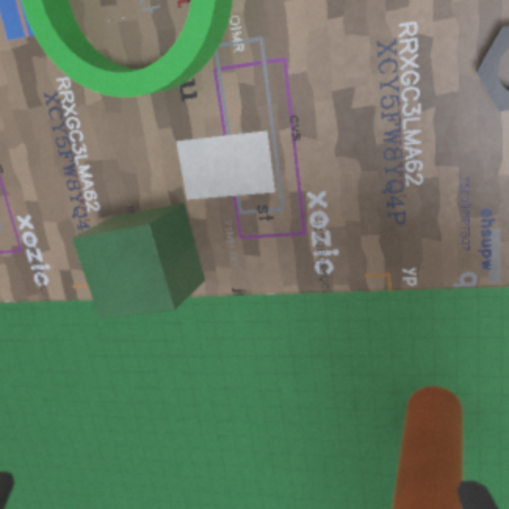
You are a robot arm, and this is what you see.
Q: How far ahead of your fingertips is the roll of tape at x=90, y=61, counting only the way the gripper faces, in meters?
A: 0.213 meters
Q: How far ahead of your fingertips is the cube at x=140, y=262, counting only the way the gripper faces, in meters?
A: 0.170 meters
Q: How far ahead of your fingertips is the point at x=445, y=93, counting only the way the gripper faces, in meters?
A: 0.184 meters
